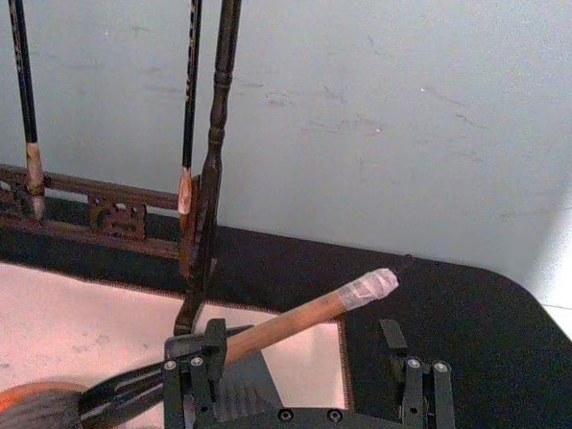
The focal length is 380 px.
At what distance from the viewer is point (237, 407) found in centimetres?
21.1

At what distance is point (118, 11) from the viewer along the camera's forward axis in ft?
1.30

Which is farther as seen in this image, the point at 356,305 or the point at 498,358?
the point at 498,358

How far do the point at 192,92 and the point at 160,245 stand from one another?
13.5 centimetres

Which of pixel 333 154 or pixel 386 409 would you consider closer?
pixel 386 409

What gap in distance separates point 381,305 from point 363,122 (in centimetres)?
20.4

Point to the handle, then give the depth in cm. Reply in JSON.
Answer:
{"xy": [297, 319], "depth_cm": 21.0}

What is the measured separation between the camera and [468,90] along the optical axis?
0.41 metres

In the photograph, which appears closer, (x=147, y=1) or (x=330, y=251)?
(x=147, y=1)

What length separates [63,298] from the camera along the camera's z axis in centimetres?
32.7

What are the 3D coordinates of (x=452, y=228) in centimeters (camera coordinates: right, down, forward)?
(21.2, 1.8, 48.1)

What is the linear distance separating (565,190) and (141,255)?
1.624 ft

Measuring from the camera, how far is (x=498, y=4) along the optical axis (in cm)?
37.0

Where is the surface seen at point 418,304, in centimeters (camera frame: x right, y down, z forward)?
(14.2, 9.7, 40.5)

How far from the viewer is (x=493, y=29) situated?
1.248ft

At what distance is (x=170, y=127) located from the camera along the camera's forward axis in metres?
0.45

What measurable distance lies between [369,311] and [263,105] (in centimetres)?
25.3

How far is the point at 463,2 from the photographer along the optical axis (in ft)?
1.22
